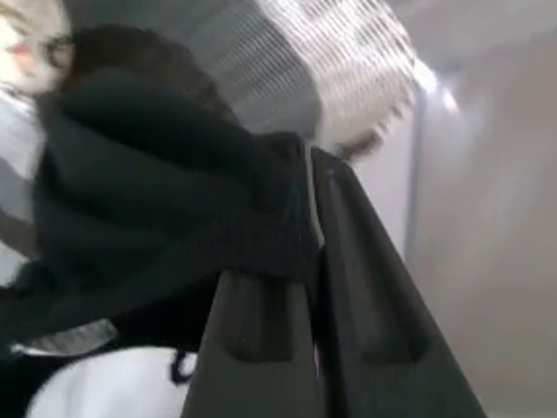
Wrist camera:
- Depth reading at the point at x=489, y=188 in cm? Round it. Don't use digits.
- One hundred twenty-nine centimetres.
- Depth reading at the point at x=45, y=69 in cm? Round it. Don't use digits.
- Fifty centimetres.
- Depth reading at the point at x=522, y=32 in cm? Round it. Don't use digits.
- One hundred thirty-nine centimetres.
- Depth reading at the point at x=473, y=61 in cm? Round it. Don't use digits.
- One hundred forty-six centimetres.
- Depth reading at the point at x=12, y=86 in cm? Round it. Don't use digits.
- Forty-six centimetres.
- Depth reading at the point at x=434, y=98 in cm? Round it. Don't use digits.
- One hundred fifty centimetres.
- Depth estimate for the point at x=139, y=47, please. (in cm) Round it. Don't use digits.
- Ninety centimetres.
